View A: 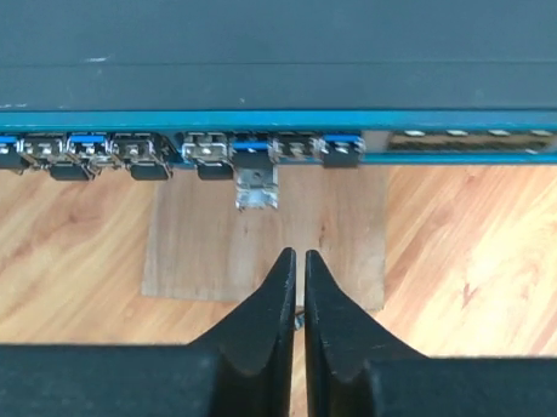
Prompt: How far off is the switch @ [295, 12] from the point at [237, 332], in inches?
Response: 4.3

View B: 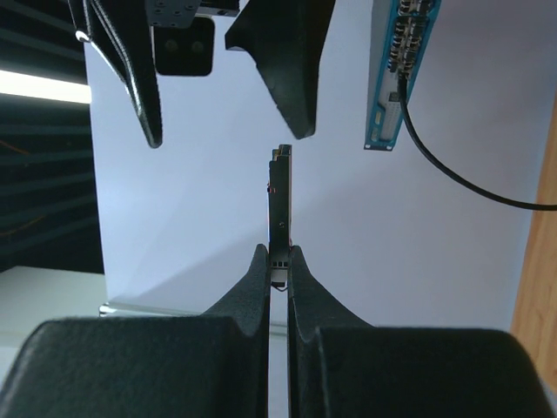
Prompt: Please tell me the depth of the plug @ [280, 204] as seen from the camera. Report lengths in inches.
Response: 5.0

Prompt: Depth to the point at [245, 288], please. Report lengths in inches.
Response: 3.9

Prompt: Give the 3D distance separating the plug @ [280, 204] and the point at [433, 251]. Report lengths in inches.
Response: 25.6

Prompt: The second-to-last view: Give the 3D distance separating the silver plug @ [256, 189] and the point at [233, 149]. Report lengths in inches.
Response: 0.8

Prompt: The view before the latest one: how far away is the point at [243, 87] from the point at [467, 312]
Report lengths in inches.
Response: 14.3

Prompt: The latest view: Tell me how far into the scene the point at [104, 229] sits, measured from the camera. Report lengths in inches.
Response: 33.0

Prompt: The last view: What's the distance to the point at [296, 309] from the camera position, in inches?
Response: 3.3

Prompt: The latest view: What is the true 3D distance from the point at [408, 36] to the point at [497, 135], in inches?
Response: 16.2

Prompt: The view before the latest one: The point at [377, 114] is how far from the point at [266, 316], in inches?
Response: 3.1

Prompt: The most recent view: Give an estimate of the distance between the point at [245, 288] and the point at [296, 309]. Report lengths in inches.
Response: 0.8

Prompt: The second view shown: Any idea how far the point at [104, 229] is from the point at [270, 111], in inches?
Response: 20.0

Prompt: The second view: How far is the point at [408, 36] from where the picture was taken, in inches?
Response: 12.6

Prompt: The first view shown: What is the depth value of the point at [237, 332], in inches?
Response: 3.4

